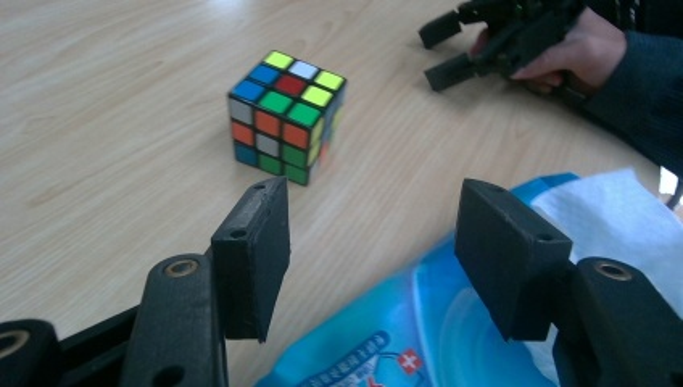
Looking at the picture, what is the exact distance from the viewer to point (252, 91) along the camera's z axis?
0.683 ft

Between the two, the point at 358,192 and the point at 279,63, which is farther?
the point at 358,192

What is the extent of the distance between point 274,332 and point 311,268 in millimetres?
42

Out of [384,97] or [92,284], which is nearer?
[92,284]

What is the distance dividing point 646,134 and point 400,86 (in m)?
0.23

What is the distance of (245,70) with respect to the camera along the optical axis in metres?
0.31

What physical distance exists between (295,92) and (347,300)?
12.8 centimetres

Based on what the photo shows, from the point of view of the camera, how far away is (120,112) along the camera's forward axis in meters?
0.26

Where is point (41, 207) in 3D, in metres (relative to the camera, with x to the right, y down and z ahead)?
(-0.178, 0.008, 0.205)

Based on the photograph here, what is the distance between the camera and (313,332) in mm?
133

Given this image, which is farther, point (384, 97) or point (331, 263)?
point (384, 97)

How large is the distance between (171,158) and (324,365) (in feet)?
0.60

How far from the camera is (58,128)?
9.43 inches

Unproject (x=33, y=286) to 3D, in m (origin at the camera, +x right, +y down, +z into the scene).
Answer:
(-0.160, 0.048, 0.180)

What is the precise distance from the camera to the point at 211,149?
250 millimetres

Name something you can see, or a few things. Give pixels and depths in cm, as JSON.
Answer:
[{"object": "pack", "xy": [419, 321], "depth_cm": 13.6}, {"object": "cube", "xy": [287, 116], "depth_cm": 20.1}]

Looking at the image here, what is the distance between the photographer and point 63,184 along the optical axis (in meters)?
0.22

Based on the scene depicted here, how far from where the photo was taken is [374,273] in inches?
8.49
